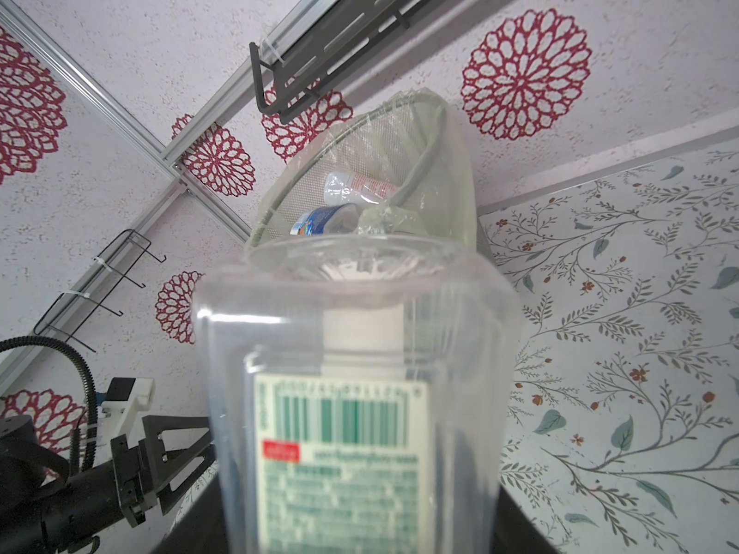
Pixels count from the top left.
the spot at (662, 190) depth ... 16.8 inches
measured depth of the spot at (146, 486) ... 11.2 inches
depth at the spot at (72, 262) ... 23.0 inches
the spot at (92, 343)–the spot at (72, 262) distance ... 6.1 inches
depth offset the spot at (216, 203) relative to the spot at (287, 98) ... 15.6 inches
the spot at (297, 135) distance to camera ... 24.6 inches
